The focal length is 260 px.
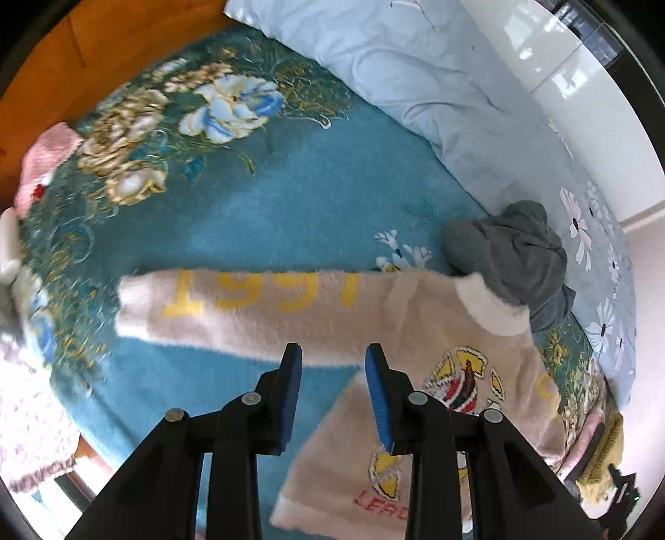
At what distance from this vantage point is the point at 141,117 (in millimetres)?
306

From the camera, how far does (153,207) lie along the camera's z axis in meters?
0.29

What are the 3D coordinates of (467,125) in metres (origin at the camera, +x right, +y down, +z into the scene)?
(0.264, -0.304, 0.368)

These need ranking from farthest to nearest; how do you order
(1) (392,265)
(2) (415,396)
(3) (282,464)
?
(1) (392,265) > (3) (282,464) > (2) (415,396)

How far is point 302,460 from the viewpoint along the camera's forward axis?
24.0cm

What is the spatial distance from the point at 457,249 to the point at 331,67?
446 millimetres

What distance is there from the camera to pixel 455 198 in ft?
1.31

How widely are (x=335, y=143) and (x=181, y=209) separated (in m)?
0.26

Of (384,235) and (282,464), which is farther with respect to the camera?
(384,235)

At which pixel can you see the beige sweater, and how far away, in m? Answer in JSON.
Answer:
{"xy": [415, 327], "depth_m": 0.294}

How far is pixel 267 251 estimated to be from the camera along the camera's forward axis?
30.8 centimetres

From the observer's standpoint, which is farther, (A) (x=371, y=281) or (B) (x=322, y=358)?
(A) (x=371, y=281)

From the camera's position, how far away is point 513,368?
0.32 meters

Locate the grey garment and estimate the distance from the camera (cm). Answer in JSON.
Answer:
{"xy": [515, 258], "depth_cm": 34.6}

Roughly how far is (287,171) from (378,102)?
0.797ft

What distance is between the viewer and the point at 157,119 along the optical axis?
0.31m

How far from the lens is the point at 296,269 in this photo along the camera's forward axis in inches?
12.25

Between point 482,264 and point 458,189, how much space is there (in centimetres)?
18.5

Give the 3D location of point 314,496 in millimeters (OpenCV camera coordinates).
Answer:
(-19, 253, 224)
